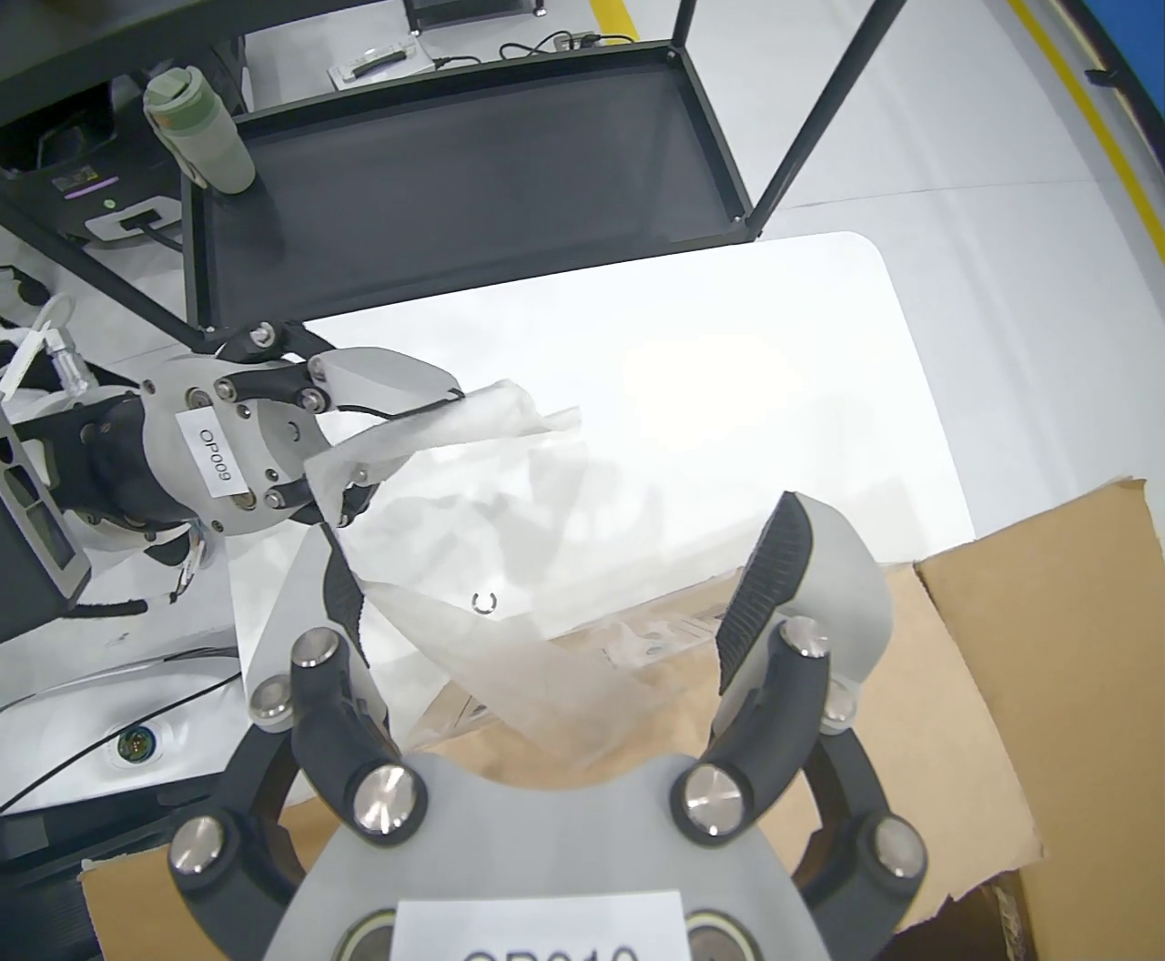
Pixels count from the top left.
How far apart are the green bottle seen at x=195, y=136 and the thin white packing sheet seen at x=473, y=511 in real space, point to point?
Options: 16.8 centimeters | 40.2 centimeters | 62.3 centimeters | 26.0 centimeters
62.3 centimeters
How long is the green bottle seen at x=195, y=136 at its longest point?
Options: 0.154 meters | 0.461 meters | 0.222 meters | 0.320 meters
0.154 meters
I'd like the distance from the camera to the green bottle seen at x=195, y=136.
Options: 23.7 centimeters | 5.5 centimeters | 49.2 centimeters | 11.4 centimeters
49.2 centimeters
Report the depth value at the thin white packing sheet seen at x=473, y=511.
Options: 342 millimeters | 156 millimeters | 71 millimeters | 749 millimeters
342 millimeters
